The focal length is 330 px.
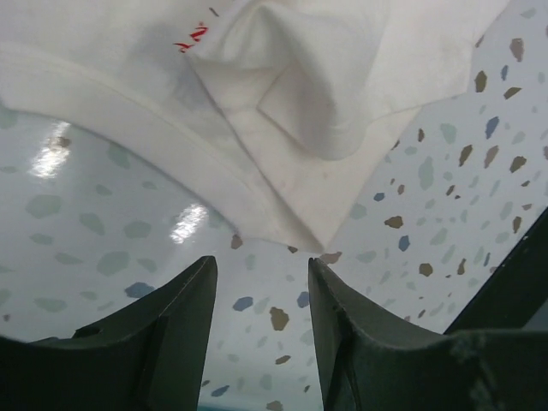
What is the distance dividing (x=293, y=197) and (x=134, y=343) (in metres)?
0.179

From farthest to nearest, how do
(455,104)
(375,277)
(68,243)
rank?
1. (375,277)
2. (455,104)
3. (68,243)

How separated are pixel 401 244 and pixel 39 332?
273 millimetres

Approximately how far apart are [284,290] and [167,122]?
0.152 meters

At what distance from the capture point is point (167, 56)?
177mm

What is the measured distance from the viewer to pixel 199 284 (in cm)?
11.4

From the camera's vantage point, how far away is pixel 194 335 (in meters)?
0.107

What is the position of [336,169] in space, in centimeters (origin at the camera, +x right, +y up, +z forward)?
(4.1, 2.7, 23.8)

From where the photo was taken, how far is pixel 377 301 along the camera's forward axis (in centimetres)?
30.5

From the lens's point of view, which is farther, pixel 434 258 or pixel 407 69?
pixel 434 258

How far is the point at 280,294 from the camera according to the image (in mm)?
262

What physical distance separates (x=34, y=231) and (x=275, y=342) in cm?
19.1

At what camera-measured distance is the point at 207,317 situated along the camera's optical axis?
0.416ft

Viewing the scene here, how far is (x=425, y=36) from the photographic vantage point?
8.41 inches

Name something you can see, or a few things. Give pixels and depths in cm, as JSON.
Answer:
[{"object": "shirt", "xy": [258, 86], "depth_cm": 19.9}]

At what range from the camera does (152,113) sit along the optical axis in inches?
7.27

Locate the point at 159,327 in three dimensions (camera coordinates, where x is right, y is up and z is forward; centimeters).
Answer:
(-2.8, -2.7, 7.7)

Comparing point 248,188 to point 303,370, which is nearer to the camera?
point 248,188
